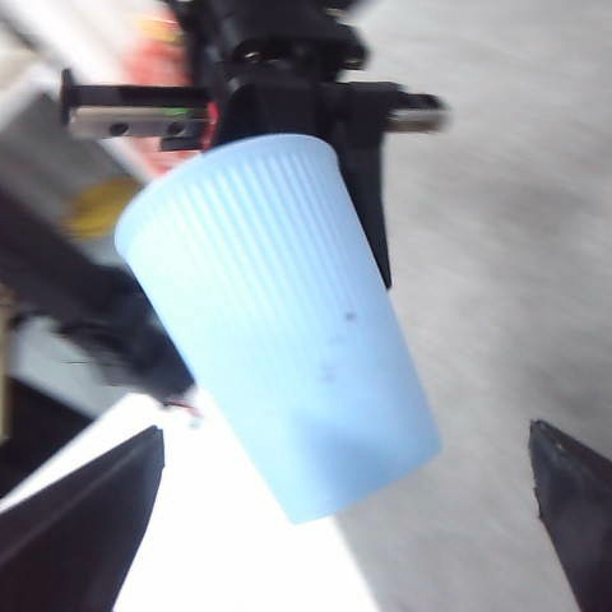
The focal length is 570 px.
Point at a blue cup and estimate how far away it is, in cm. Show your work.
Position in the image: (244, 245)
Opposite edges: (202, 156), (378, 489)
Size in pixels = √((378 - 202)² + (489 - 156)²) = 377 px
Physical size ≈ 10.6 cm
Depth = focal length × physical size / size in pixels = 570 × 10.6 / 377 = 16.0 cm
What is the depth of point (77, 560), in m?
0.090
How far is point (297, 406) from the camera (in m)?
0.165
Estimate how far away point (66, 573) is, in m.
0.087
